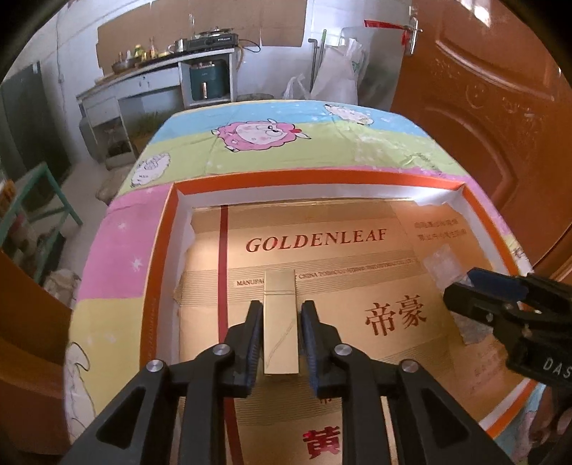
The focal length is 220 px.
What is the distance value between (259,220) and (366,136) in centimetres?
24.0

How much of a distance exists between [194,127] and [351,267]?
0.32 meters

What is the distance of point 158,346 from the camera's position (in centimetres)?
9.3

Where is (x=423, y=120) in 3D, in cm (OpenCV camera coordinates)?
(50.7, -42.9, 62.4)

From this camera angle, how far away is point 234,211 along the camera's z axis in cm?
17.8

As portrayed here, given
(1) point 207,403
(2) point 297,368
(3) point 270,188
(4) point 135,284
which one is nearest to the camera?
(1) point 207,403

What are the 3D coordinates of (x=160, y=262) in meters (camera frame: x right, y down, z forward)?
(-0.078, 0.017, 0.120)

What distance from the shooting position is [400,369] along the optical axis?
6.0 centimetres

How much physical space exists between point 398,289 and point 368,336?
4.2 centimetres

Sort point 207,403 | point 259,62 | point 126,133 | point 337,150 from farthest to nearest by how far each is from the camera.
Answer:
point 259,62 > point 126,133 > point 337,150 > point 207,403

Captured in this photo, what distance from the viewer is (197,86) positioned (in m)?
1.18

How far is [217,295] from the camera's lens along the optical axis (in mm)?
130

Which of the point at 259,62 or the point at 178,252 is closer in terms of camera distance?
the point at 178,252

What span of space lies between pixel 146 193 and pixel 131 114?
167.4cm

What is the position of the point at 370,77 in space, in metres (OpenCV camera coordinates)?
(0.554, -1.039, 1.119)

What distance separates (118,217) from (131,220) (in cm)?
2.1

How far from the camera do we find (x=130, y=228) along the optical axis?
6.47 inches

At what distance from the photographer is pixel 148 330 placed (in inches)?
3.51

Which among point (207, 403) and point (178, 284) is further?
point (178, 284)

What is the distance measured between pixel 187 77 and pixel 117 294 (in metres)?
1.54

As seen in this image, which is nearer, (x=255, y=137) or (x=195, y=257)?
(x=195, y=257)

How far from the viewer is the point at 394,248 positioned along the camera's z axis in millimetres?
160

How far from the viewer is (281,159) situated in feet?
0.79
